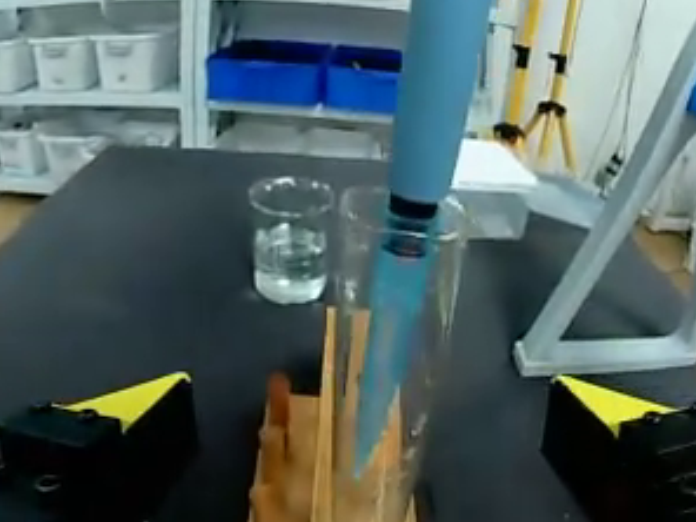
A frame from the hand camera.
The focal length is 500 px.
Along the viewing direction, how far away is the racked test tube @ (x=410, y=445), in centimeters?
Roughly 9.6 cm.
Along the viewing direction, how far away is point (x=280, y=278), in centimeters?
Roughly 37.7 cm.
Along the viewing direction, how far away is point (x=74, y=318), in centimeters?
Roughly 34.2 cm.
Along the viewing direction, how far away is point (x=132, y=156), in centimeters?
Roughly 62.1 cm.
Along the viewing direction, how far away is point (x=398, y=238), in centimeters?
Roughly 7.3 cm.
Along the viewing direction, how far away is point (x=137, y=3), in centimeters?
Roughly 191.8 cm.
